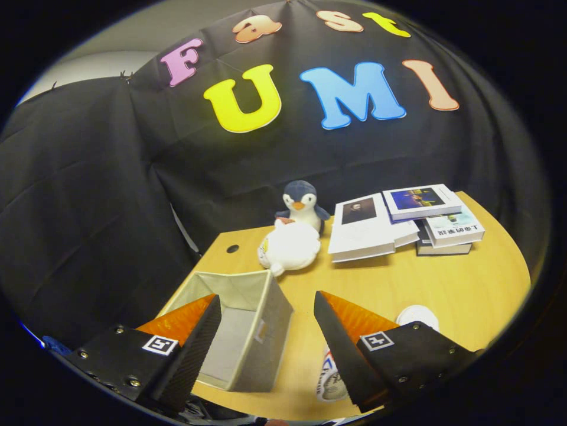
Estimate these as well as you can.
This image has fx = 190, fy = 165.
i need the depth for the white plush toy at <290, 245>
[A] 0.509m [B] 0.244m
[A]
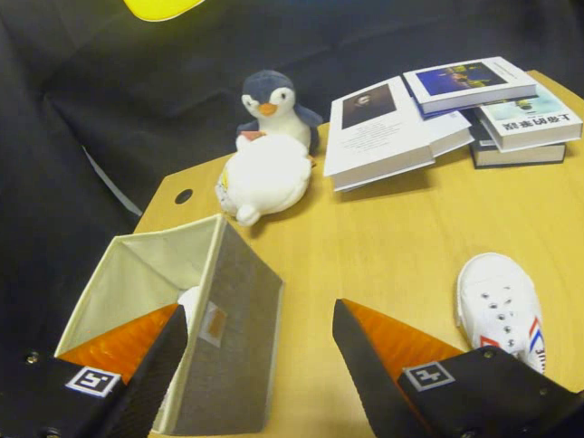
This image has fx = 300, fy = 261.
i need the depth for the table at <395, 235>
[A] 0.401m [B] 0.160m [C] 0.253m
[A]
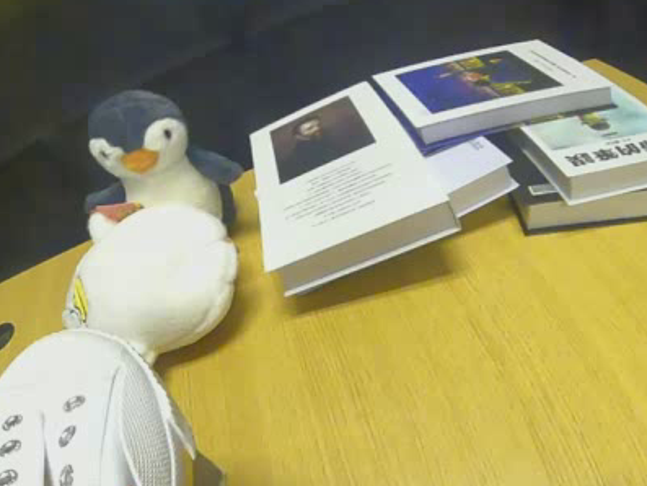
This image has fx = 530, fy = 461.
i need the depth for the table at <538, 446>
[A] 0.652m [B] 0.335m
[B]
